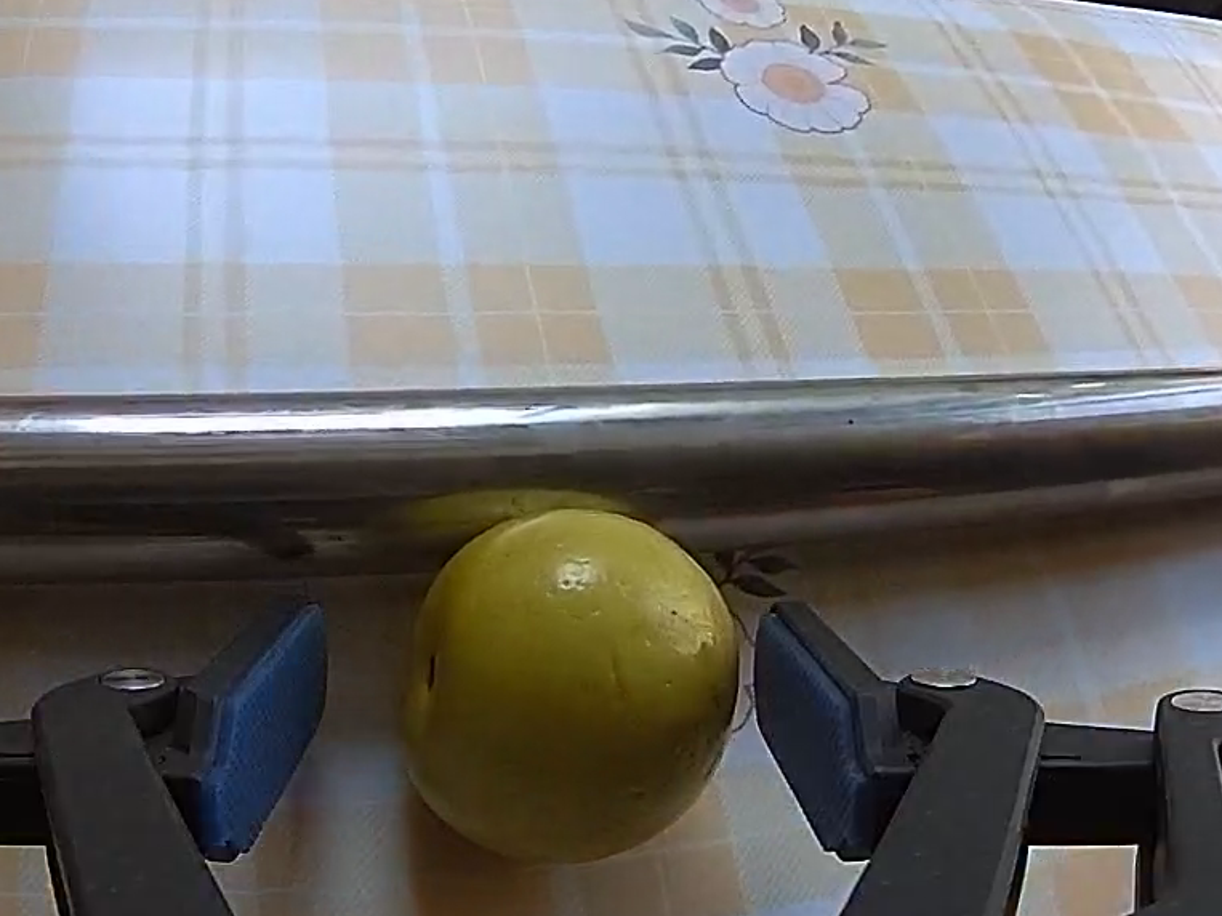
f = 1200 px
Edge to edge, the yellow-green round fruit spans 38 millimeters.
